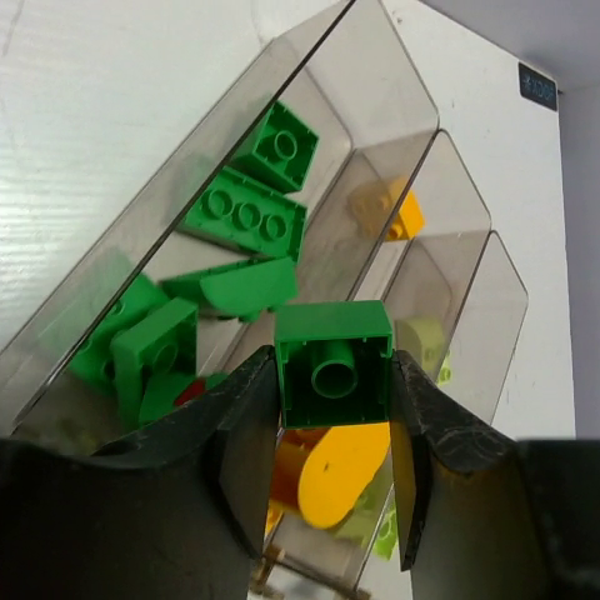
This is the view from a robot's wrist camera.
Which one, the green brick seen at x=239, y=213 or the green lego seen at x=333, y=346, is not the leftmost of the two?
The green lego

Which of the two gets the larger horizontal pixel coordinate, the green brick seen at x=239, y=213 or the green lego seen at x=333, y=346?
The green lego

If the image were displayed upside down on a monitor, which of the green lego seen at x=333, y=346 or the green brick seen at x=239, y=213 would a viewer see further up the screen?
The green lego

